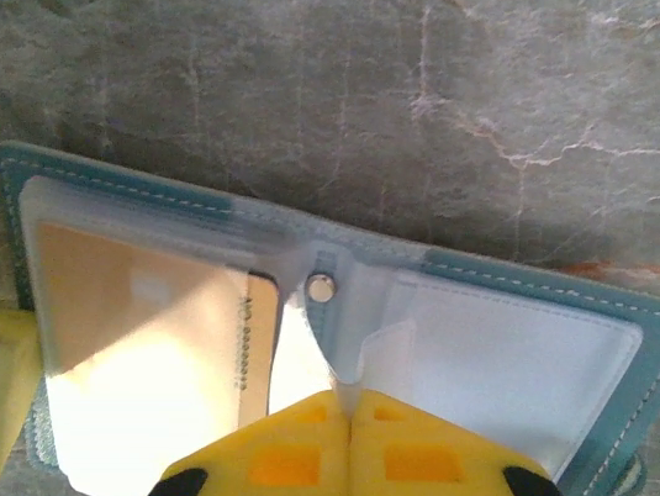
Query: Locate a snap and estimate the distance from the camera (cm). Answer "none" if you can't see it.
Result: 320,289, 11 cm
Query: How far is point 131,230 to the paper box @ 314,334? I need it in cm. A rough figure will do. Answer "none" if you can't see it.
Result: none
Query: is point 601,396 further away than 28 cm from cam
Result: no
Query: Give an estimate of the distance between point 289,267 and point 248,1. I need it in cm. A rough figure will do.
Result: Just about 6 cm.
